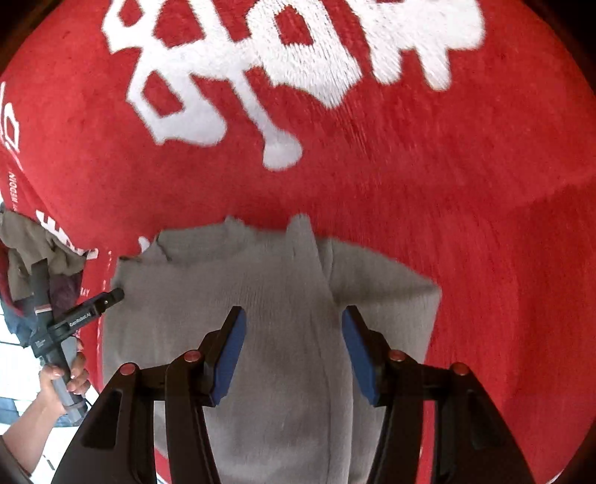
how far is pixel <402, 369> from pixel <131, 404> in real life about 9.5 centimetres
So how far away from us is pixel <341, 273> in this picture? about 15.5 centimetres
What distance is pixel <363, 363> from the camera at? about 8.2 centimetres
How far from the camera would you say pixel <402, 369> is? about 6.8 centimetres
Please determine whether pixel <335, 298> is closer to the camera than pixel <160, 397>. no
